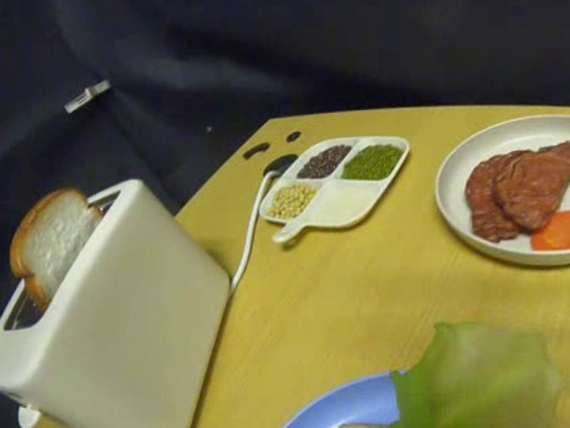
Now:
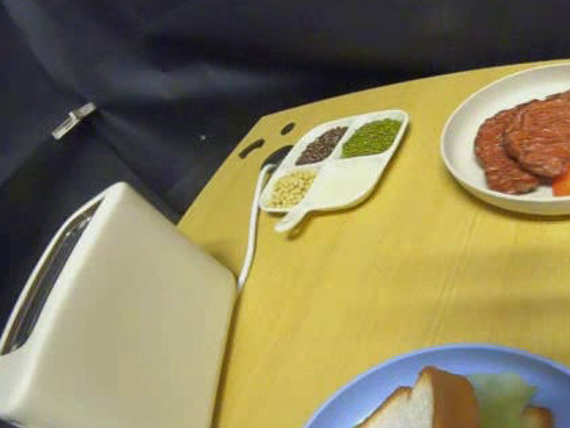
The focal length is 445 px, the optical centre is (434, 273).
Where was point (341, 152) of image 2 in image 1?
[342, 172]
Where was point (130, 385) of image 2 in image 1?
[127, 374]
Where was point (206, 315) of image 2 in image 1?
[200, 313]
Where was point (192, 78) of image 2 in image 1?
[207, 71]
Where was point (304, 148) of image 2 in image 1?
[307, 162]
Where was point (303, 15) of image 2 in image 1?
[326, 28]
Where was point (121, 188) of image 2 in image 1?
[137, 184]
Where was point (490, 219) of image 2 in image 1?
[470, 260]
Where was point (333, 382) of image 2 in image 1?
[310, 390]
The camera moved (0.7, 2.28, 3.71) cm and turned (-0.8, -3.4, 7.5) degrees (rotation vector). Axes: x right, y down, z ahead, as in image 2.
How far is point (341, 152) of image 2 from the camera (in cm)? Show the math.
Match in image 1: (342, 172)
Lens distortion: too large to triangulate
Estimated depth ~ 45.3 cm
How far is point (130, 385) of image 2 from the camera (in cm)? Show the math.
Match in image 1: (127, 374)
Lens distortion: too large to triangulate
Estimated depth ~ 23.9 cm
